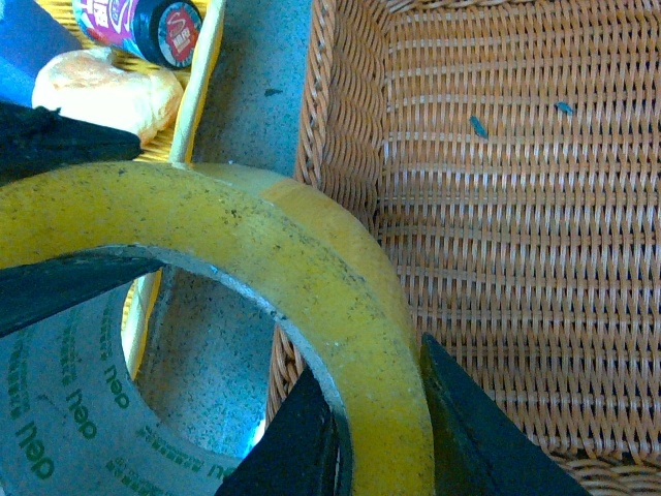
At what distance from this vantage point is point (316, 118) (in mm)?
208

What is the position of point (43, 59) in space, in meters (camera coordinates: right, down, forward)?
(-0.204, -0.137, 0.289)

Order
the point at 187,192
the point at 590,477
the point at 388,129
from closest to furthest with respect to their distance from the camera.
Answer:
the point at 187,192 → the point at 590,477 → the point at 388,129

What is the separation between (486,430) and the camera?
6.6 cm

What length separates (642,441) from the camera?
194mm

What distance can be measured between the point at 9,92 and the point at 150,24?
0.378ft

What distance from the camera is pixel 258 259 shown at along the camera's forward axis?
0.068 m

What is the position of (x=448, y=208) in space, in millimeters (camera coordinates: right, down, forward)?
(68, -26, 237)

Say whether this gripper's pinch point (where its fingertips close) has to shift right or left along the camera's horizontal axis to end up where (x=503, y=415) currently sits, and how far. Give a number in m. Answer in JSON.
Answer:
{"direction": "right", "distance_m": 0.021}

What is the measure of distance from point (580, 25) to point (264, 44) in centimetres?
21.1

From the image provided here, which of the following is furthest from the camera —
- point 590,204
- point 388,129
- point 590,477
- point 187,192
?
point 388,129

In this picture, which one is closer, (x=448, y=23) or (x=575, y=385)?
(x=575, y=385)

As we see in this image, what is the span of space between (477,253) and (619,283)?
0.072 m

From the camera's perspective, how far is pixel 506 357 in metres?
0.213

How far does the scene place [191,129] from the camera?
248mm

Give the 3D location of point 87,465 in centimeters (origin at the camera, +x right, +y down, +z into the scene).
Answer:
(-6.6, 5.8, 11.0)

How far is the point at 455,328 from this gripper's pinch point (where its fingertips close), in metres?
0.135

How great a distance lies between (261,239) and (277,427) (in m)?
0.031

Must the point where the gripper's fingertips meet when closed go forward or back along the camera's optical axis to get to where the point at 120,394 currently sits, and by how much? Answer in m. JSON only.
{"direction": "forward", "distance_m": 0.029}

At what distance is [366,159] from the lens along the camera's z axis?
24.1 centimetres

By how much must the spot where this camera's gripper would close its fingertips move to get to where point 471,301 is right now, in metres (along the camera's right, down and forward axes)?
(0.068, 0.004, 0.122)

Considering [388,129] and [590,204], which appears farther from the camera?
[388,129]

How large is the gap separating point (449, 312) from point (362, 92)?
0.137 metres

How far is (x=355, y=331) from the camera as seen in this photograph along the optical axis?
70 mm

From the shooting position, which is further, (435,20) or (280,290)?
(435,20)

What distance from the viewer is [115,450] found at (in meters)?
0.120

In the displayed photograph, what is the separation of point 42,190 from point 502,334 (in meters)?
0.210
